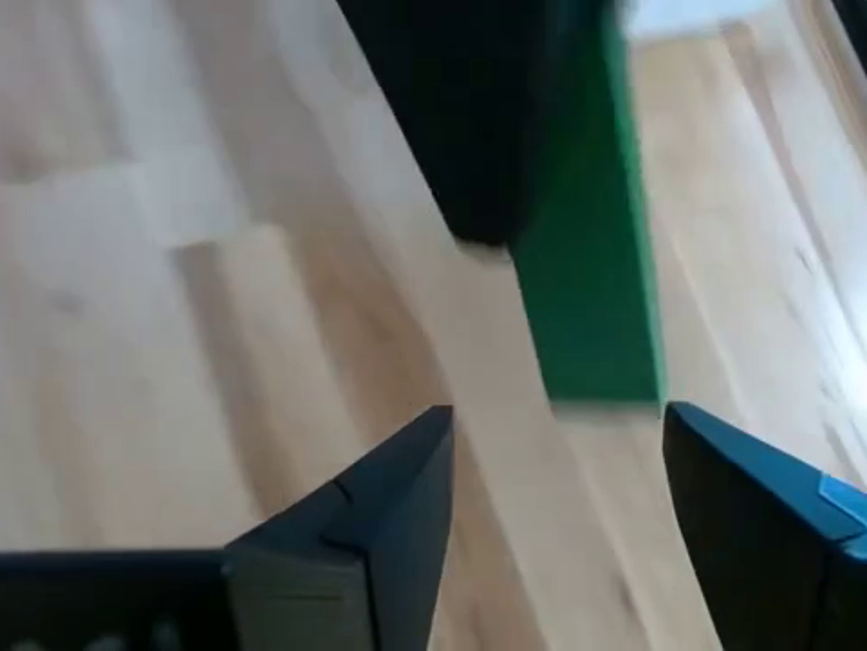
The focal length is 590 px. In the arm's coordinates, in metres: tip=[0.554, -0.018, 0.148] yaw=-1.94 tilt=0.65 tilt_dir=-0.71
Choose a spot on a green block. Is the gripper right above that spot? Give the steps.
Green block: at (580, 252)
Where the gripper would land: (448, 452)
Error right in the image ≈ 0.000 m
Error up in the image ≈ 0.031 m
Image right, in the arm's axes = (cos(yaw), sin(yaw)) = (cos(-1.94), sin(-1.94)) = (-0.361, -0.933)
Image up, in the arm's axes = (-sin(yaw), cos(yaw)) = (0.933, -0.361)
Move = error right · image right + error up · image up = 0.000 · (-0.361, -0.933) + 0.031 · (0.933, -0.361) = (0.029, -0.011) m
Target = tip + move = (0.554, -0.018) + (0.029, -0.011) = (0.583, -0.029) m
Distance to move = √(0.029² + (-0.011)²) = 0.031 m
Lined up (within 0.02 m)? 0.031 ≥ 0.02, so no
